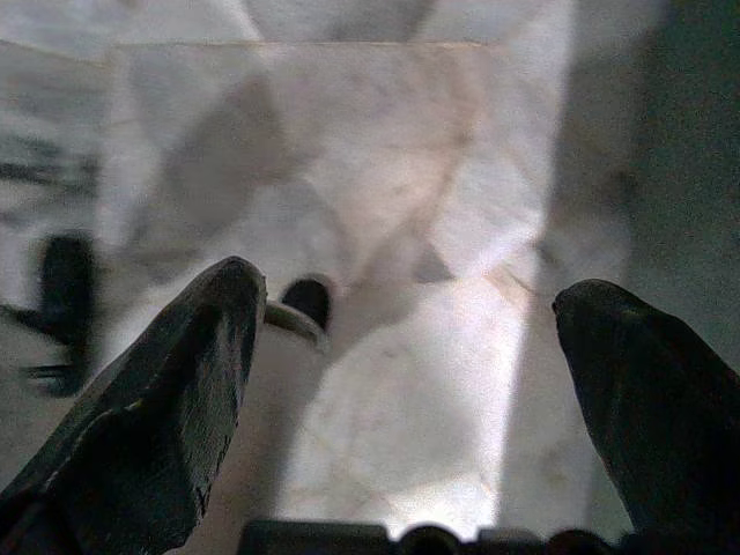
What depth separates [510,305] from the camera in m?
0.65

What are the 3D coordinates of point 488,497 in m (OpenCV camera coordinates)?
(0.166, 0.313, 0.650)

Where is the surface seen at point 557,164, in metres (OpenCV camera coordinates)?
(0.259, -0.148, 0.644)

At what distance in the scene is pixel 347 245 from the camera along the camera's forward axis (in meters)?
0.62

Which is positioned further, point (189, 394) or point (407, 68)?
point (407, 68)

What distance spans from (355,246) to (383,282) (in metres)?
0.06

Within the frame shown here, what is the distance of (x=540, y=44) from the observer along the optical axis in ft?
2.06

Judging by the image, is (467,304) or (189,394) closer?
(189,394)

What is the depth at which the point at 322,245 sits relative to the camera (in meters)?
0.62

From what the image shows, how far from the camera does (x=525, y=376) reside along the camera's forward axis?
2.137 ft

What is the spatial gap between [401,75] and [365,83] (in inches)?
1.90

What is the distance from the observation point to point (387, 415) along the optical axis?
635 mm

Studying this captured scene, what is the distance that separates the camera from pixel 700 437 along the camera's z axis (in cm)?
6.4

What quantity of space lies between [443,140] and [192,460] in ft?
1.97

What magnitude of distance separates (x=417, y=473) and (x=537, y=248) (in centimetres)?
35.0

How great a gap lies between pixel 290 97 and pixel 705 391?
605mm

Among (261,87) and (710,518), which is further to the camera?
(261,87)

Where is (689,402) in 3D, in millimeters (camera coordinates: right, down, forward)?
(45, 18, 65)

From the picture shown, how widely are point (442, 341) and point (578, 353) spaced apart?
0.55 m

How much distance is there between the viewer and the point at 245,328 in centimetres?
8.9

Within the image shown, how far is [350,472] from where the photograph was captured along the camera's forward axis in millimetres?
633
